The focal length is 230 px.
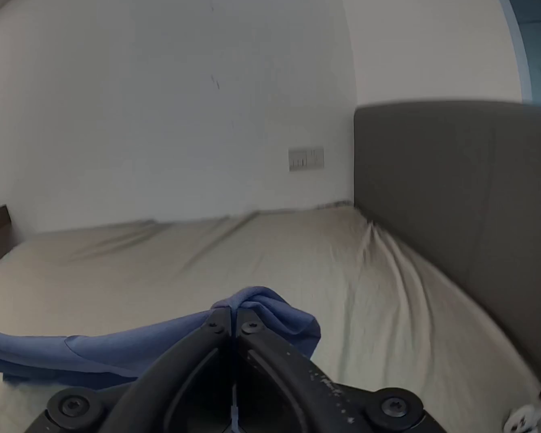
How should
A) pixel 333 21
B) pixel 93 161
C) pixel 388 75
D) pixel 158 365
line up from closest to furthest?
pixel 158 365 < pixel 388 75 < pixel 333 21 < pixel 93 161

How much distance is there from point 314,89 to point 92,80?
3.619ft

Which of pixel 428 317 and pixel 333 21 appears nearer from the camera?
pixel 428 317

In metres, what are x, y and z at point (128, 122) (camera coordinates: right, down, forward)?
(-0.660, -0.449, 0.883)

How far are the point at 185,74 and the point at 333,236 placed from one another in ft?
3.078

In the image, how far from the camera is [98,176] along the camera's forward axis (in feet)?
3.107

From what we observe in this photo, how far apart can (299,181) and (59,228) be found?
4.805 ft

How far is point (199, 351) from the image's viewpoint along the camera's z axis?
6.9 cm

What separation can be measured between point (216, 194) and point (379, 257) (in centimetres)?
76.0

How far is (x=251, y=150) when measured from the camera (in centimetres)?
102.2

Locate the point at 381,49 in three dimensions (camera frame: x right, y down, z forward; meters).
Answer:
(0.478, -0.667, 0.709)

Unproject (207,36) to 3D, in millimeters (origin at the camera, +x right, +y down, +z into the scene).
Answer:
(-255, -811, 798)

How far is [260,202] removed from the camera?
1120 mm

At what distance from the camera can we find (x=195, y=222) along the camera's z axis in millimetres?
1045

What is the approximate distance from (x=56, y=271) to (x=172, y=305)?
1.955 ft

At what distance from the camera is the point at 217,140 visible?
982mm

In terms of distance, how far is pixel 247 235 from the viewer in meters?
0.902

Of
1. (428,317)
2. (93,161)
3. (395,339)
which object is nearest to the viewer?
(395,339)

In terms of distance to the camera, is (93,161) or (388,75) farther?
(93,161)

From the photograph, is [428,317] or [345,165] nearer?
[428,317]

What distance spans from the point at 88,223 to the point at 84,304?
764mm

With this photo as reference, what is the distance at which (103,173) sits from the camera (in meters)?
0.947

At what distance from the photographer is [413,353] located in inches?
14.16
